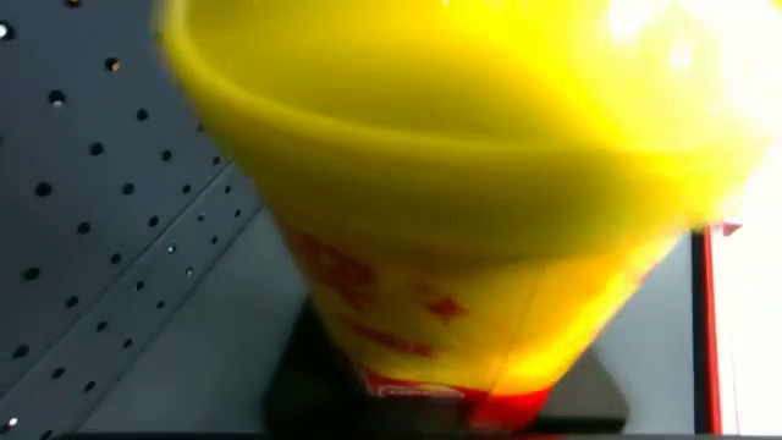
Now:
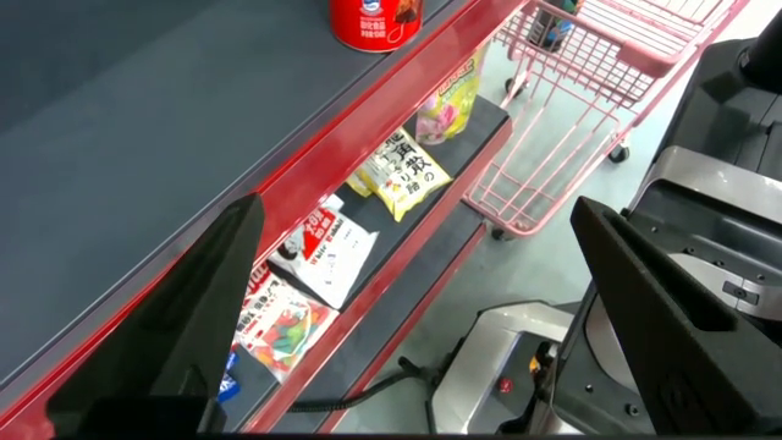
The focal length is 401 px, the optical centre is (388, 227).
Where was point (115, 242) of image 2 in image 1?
out of view
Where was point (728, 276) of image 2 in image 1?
out of view
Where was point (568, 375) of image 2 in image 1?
out of view
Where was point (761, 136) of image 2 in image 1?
out of view
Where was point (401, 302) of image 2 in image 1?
out of view
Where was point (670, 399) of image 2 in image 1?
on the gripper
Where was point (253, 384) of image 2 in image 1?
out of view
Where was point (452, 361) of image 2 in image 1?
out of view
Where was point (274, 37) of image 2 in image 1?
out of view
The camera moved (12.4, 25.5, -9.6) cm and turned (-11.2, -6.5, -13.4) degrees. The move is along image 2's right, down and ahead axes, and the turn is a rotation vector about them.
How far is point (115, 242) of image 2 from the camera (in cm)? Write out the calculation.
Same point in image 1: out of view, so can't triangulate
Depth ≈ 20.9 cm
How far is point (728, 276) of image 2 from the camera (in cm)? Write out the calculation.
Same point in image 1: out of view, so can't triangulate
Depth ≈ 34.6 cm
